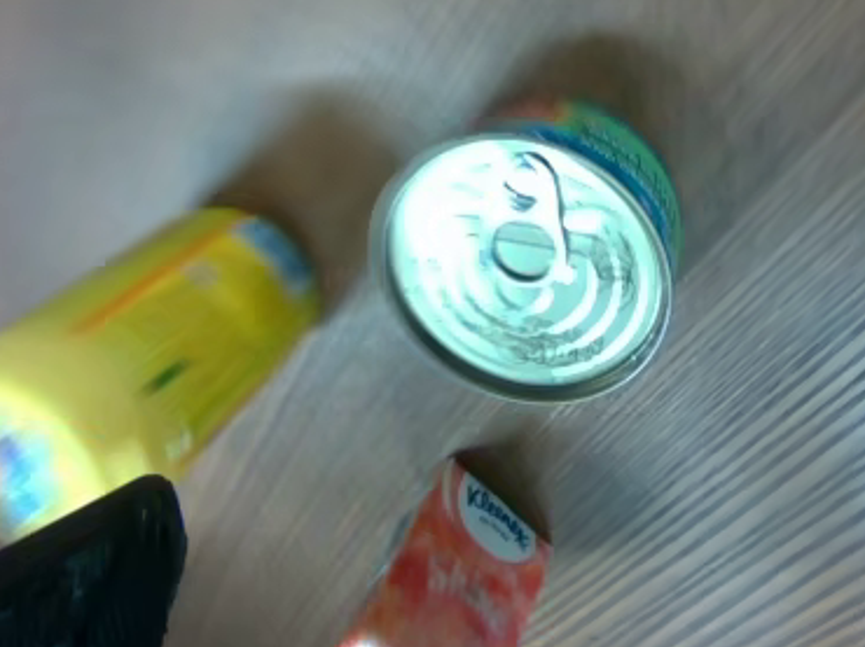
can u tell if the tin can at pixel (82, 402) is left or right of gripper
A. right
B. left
B
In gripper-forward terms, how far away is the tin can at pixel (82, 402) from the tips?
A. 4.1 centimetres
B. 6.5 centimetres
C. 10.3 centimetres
B
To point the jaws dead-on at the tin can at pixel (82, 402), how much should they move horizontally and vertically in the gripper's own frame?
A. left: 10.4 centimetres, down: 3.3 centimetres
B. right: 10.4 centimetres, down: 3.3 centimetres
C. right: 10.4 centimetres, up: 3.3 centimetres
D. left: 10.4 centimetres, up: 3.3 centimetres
A
